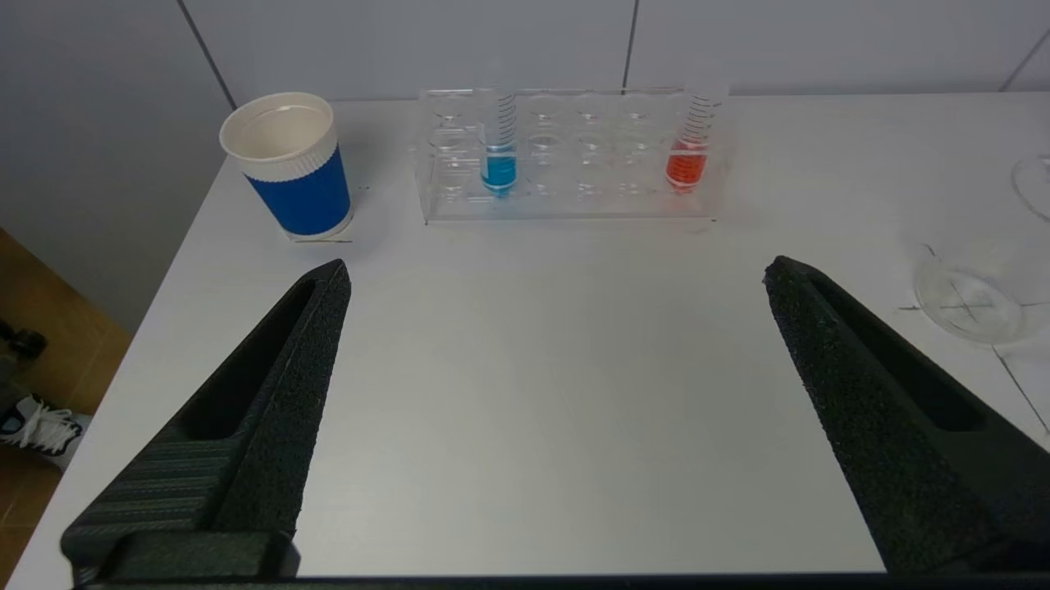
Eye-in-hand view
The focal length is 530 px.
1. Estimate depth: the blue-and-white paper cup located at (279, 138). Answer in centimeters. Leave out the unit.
40.9
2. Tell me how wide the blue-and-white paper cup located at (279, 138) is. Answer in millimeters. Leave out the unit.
67
